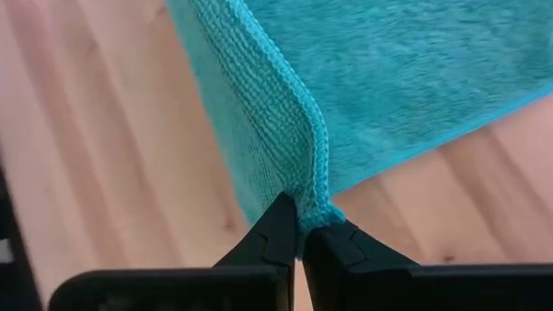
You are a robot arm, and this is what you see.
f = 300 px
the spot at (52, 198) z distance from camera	0.235 metres
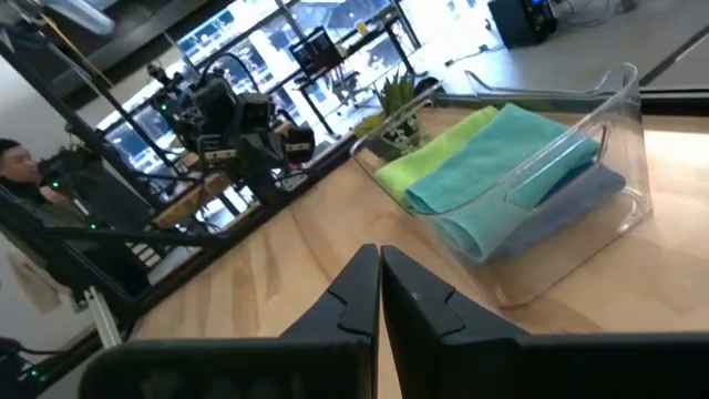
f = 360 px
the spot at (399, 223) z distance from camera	0.449 metres
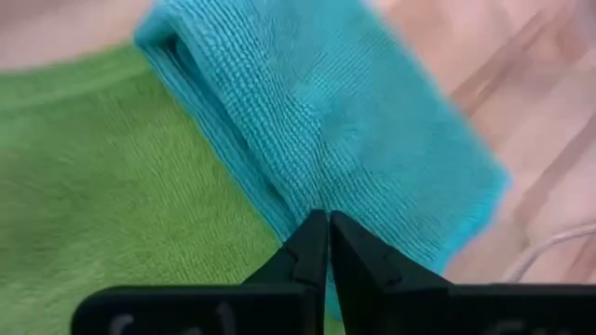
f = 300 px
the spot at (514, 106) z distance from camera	0.229 metres
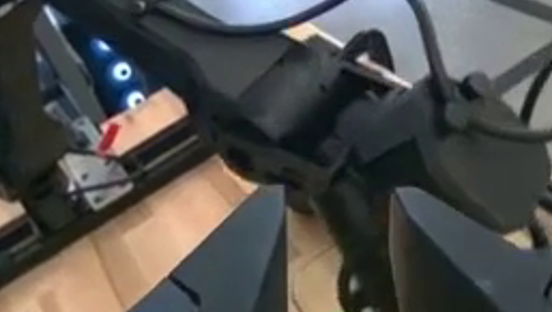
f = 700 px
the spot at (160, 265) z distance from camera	0.715 metres
